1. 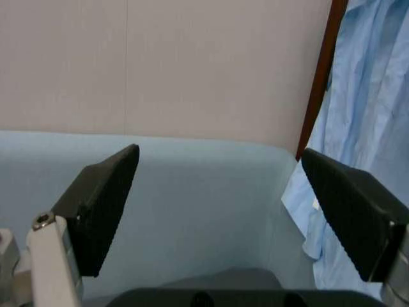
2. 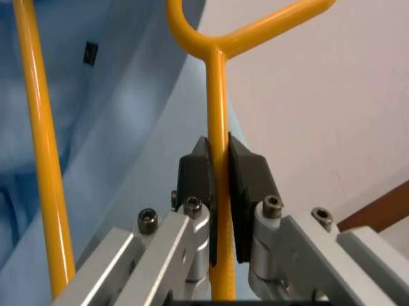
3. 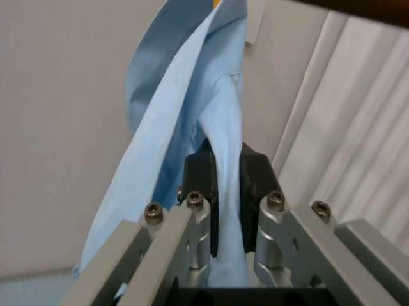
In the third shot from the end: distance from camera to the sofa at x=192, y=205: 73.8 centimeters.
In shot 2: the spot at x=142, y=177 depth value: 49.1 centimeters.
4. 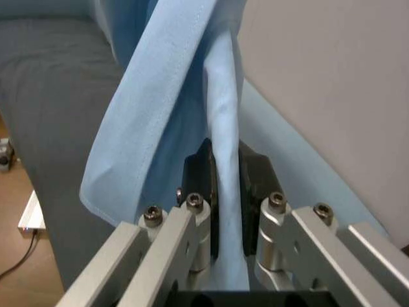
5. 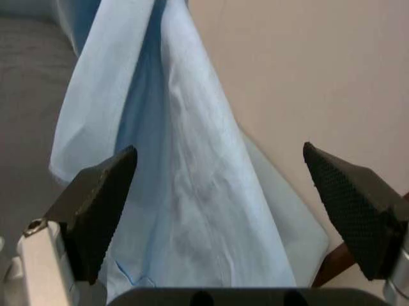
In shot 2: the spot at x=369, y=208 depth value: 58.1 centimeters.
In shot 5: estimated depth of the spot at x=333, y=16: 53.8 centimeters.
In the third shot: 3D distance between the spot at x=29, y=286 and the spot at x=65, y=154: 30.2 centimeters.
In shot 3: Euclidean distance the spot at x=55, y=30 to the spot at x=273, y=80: 53.0 centimeters.
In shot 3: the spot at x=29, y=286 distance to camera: 52.1 centimeters.
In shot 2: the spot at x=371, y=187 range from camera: 59.6 centimeters.
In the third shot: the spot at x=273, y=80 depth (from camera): 60.9 centimeters.
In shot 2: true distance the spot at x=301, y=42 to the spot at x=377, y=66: 19.1 centimeters.
